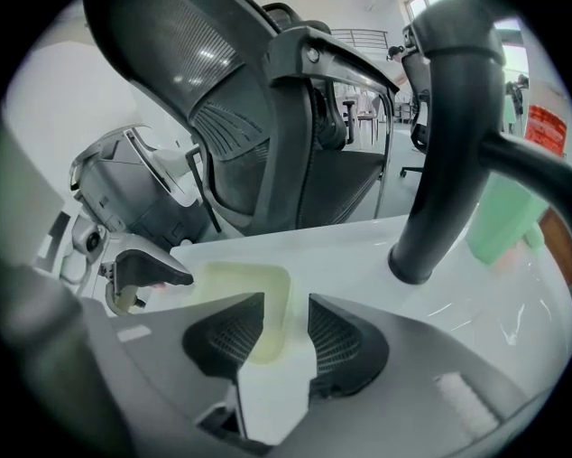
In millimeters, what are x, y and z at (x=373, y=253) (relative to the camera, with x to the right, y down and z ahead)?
(87, 25, 121)

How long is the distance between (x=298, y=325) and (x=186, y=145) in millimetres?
2130

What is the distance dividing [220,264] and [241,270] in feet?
0.094

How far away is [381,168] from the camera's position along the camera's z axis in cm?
31.4

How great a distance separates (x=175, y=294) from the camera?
5.73 inches

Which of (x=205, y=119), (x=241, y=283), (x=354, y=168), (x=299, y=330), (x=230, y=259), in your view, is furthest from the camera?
(x=354, y=168)

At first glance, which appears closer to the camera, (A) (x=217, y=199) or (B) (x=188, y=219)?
(A) (x=217, y=199)

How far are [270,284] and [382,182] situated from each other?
428 millimetres

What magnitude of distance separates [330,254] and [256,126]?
0.182 m

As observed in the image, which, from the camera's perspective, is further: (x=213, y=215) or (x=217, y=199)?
(x=213, y=215)

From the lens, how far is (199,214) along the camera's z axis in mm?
1044

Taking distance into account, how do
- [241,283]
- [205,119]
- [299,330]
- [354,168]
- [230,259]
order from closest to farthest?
[299,330] < [241,283] < [230,259] < [205,119] < [354,168]

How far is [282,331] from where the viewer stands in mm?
102

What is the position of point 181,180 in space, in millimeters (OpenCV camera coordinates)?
(-824, -381, 885)

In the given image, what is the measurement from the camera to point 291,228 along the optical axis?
0.172 metres

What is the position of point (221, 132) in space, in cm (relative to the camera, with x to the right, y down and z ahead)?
(-11.8, -17.5, 20.2)

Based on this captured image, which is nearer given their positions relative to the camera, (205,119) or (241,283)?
(241,283)

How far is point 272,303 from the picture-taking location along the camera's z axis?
12.7 centimetres

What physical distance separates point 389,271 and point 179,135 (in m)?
2.178

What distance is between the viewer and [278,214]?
0.530 ft

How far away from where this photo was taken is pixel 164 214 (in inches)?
29.50

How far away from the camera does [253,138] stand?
0.170 meters

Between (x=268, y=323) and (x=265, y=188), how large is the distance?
0.145 metres
